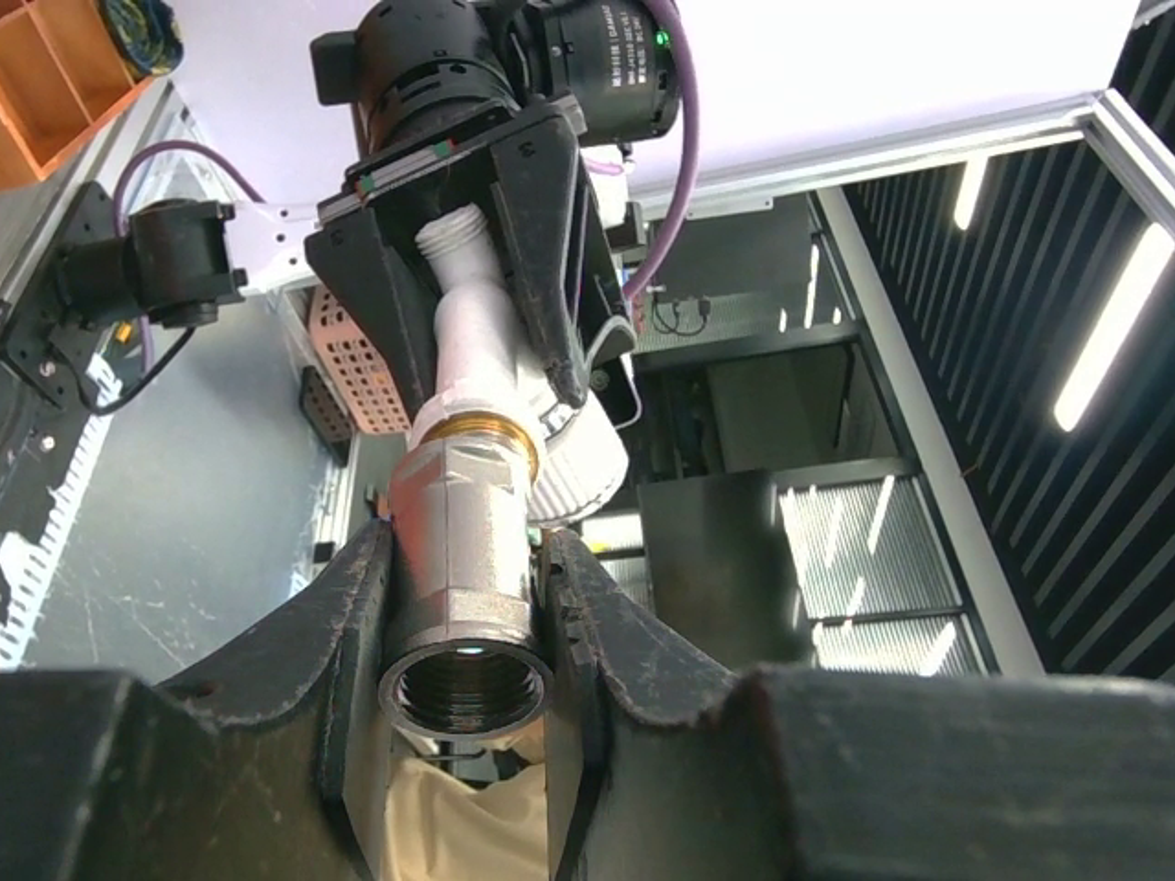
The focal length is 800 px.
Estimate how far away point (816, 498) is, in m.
4.189
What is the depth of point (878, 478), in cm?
413.5
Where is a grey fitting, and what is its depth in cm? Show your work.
Pixel: (467, 678)
Edge pixels: (465, 434), (465, 740)
Apparent span = 740 − 434 = 306 px
True span ≈ 5.2 cm
Depth = focal length × true span ÷ apparent span = 800 × 5.2 ÷ 306 = 13.6 cm
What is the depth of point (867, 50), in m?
0.774
